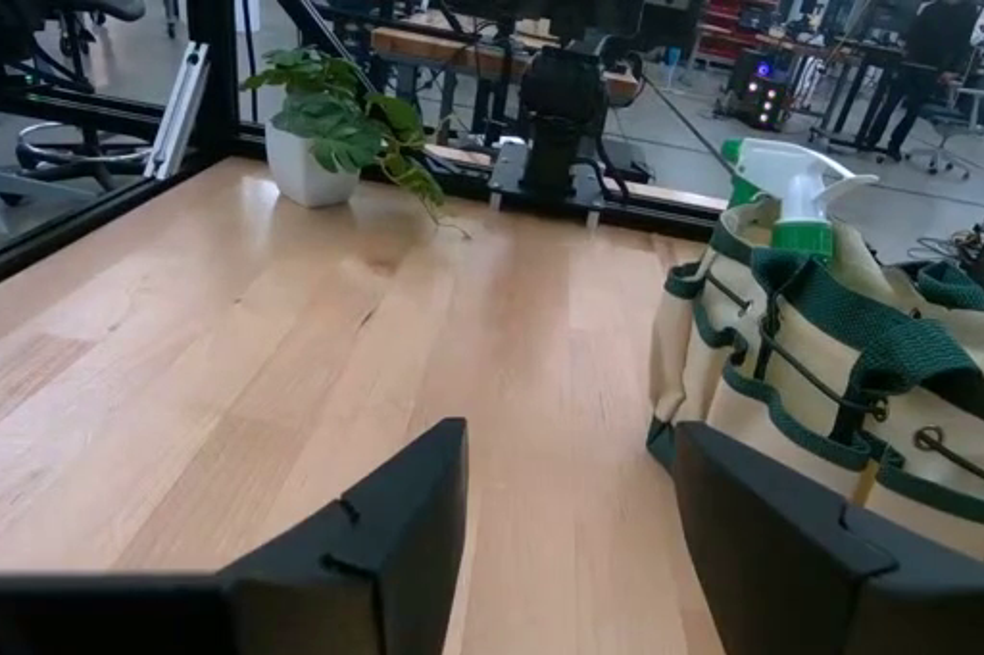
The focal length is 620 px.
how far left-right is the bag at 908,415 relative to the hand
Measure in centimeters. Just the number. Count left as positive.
-12.5

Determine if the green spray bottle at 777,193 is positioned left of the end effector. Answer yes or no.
no

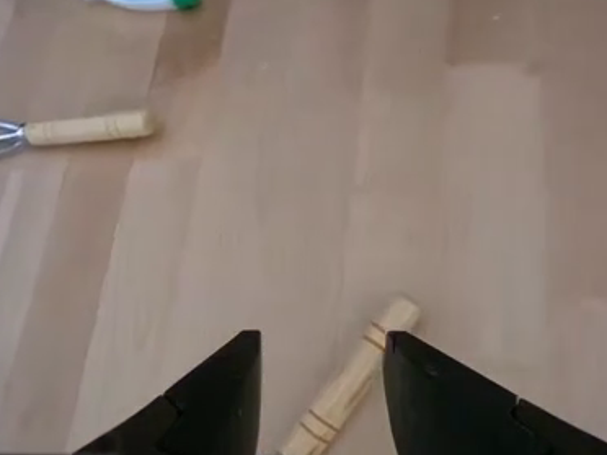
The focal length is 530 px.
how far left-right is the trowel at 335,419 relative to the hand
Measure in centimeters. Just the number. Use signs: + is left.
-1.9

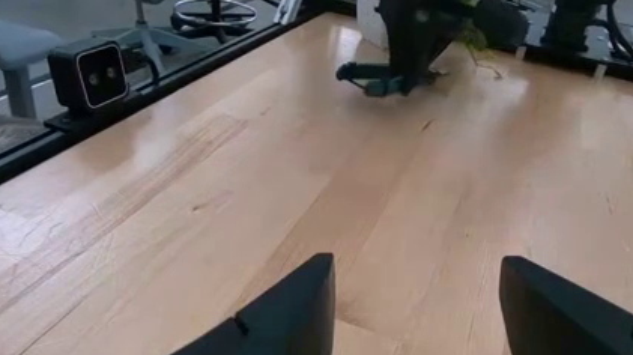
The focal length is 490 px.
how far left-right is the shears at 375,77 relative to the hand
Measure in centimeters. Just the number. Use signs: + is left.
1.6

